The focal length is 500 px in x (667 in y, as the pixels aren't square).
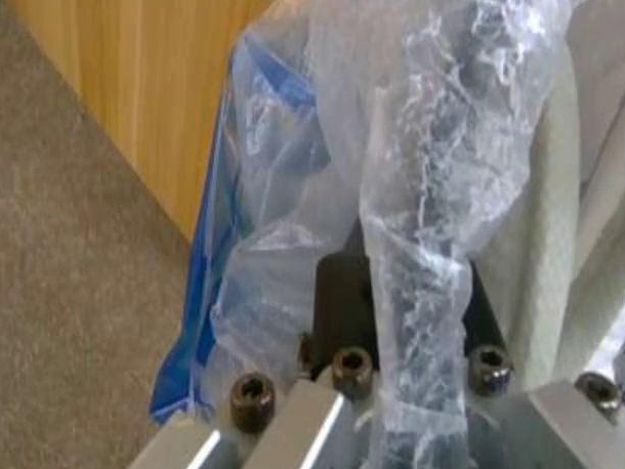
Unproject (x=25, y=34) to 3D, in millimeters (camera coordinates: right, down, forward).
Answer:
(-315, -165, 567)

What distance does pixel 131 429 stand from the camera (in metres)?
0.397

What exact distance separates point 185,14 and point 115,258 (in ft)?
0.591

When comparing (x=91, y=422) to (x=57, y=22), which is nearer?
(x=91, y=422)

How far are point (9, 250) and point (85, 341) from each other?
0.092m

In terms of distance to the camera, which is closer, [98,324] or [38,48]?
[98,324]

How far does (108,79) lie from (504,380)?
0.473 m

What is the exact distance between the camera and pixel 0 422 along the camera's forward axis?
0.370 meters

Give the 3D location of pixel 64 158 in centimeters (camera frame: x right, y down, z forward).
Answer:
(-24.1, -5.6, 50.1)

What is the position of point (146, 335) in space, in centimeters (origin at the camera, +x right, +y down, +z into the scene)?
(-14.2, 6.5, 43.7)

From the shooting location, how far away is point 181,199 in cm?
46.7

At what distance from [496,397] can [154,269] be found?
41.5 cm

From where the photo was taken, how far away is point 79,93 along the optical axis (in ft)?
1.769

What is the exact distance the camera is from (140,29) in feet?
1.416

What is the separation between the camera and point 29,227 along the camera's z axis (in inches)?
17.88

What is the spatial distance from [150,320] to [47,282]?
0.285ft

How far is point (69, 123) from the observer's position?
52.3 cm

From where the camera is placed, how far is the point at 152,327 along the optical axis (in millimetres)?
443

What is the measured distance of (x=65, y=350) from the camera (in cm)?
41.0

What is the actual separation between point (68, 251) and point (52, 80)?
6.79 inches
